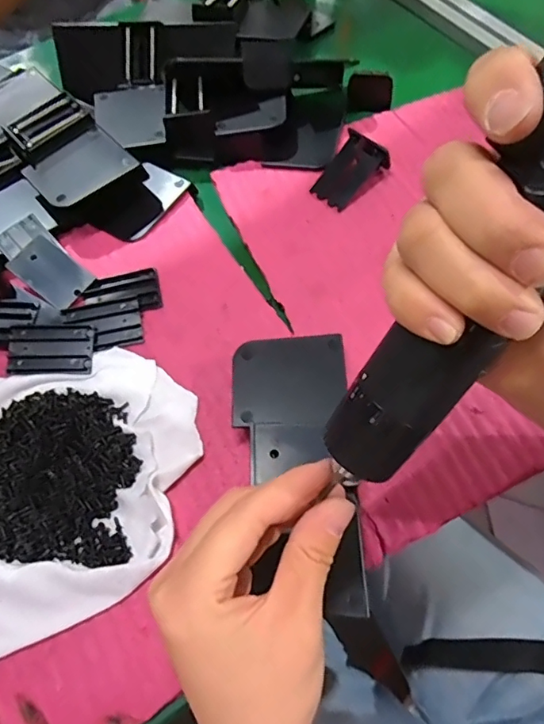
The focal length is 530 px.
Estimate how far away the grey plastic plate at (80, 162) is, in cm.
40.0
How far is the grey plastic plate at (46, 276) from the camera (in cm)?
38.6
